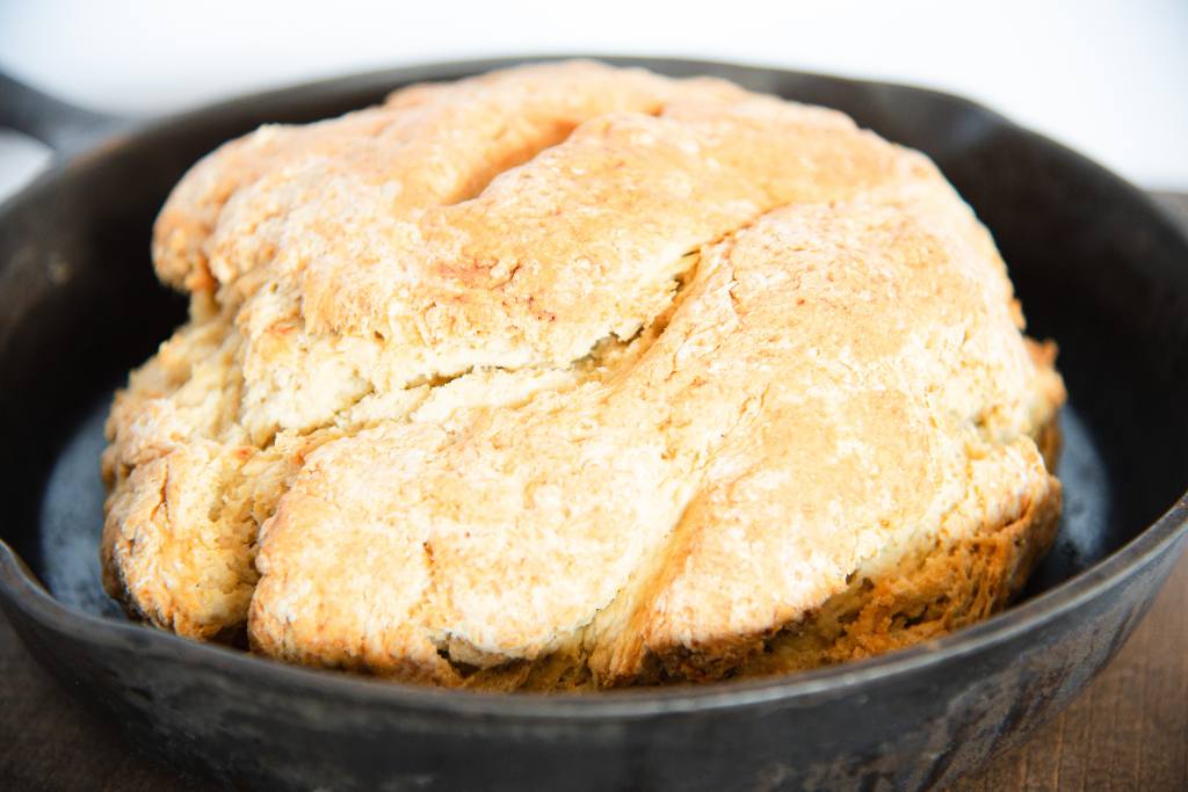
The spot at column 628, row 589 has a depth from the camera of 0.312 m.
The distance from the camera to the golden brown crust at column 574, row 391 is 0.324 m.
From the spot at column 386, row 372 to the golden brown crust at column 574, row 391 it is 0.041 m.
